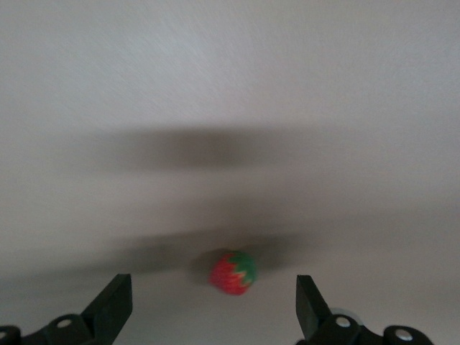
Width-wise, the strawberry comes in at 2.9 centimeters.
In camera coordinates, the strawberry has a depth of 19.9 centimeters.
